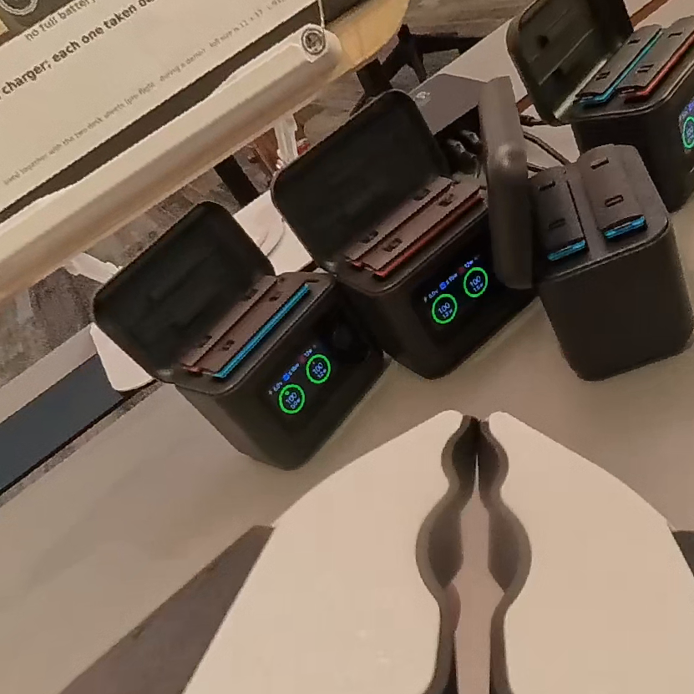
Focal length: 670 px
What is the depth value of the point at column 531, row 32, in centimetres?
The point at column 531, row 32 sits about 30.9 cm away.
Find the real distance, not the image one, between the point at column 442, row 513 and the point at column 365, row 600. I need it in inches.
I get 0.8 in.
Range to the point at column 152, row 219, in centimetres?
The depth is 368.5 cm.
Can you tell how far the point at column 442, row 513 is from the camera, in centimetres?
9.5 cm or so.
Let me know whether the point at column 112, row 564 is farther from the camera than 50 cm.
No.
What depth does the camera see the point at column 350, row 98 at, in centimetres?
Somewhere near 350.7 cm.
